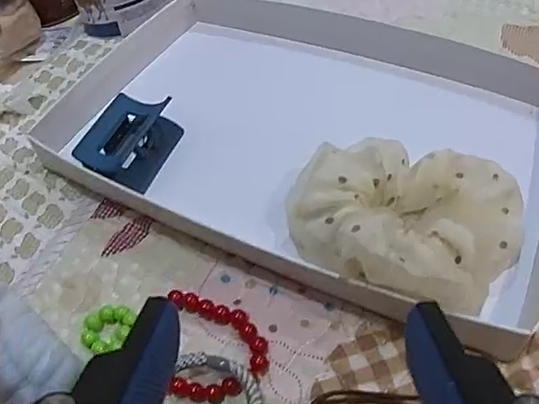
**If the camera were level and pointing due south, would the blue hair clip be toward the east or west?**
east

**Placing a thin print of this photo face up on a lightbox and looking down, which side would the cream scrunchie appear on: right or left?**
right

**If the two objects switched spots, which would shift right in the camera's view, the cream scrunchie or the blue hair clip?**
the blue hair clip

